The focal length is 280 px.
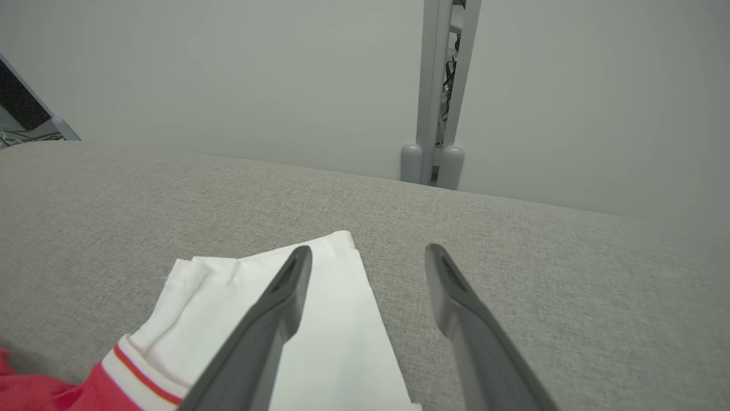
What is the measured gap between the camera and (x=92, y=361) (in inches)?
6.17

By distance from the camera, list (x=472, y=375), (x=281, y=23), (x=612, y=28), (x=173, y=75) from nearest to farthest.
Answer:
(x=472, y=375) → (x=612, y=28) → (x=281, y=23) → (x=173, y=75)

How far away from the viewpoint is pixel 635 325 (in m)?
0.151

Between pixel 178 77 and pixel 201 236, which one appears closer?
pixel 201 236

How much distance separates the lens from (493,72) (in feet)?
1.276

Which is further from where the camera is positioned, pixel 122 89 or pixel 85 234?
pixel 122 89

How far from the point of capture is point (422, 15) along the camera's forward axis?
361 millimetres

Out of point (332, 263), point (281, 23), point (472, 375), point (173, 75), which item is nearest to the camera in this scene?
point (472, 375)

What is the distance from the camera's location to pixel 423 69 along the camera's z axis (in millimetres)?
409

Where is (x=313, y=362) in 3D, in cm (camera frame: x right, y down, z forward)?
(-2.7, 7.1, 14.8)

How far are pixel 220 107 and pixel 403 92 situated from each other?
38.5 cm

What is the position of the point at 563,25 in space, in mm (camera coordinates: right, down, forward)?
(238, -242, 326)

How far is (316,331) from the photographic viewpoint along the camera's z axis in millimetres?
160

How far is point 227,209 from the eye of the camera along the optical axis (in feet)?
0.822

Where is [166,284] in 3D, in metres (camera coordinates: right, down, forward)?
(-0.136, 0.039, 0.190)

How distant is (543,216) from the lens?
22.2cm

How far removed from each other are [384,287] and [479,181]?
0.414 metres

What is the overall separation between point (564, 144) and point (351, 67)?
0.348 meters

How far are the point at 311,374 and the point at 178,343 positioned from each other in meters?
0.083

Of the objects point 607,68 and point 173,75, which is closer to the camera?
point 607,68

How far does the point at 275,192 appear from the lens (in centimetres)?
26.7

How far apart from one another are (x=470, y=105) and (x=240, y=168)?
1.128ft

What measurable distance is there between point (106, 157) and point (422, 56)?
0.457 metres
